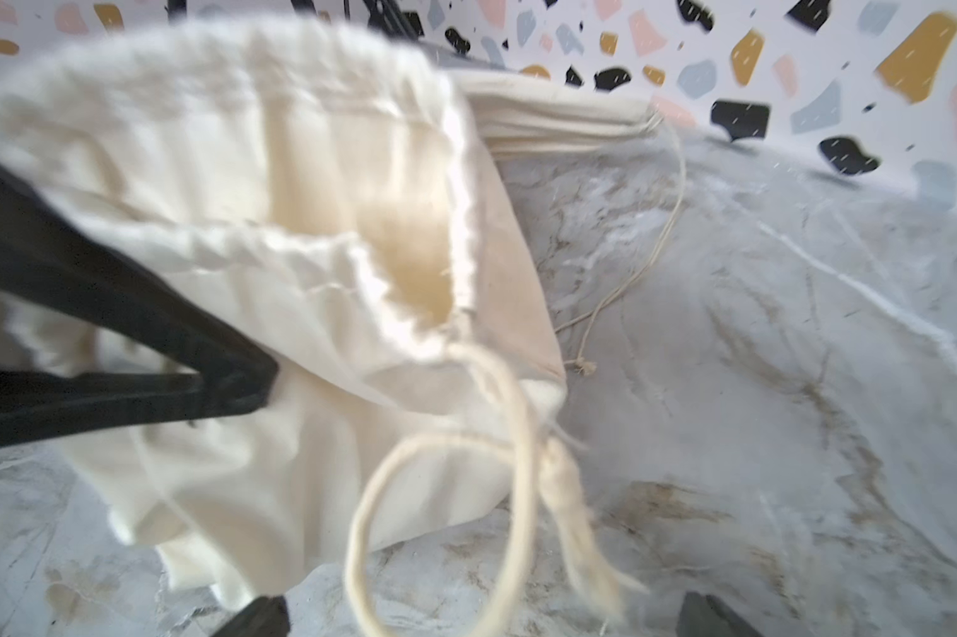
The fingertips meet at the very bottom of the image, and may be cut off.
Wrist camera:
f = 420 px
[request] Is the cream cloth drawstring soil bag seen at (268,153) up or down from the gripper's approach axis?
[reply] Up.
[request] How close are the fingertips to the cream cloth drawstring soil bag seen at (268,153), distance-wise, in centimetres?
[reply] 10.0 centimeters.
